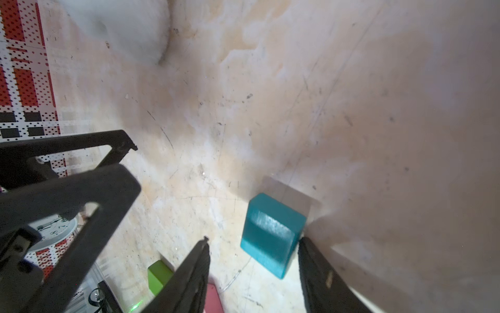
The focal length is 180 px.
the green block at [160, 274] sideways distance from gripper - Left 10 centimetres
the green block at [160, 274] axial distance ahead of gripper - 5 centimetres
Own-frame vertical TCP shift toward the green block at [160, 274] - Down
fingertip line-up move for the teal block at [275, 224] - Right 1 centimetre, then up 2 centimetres
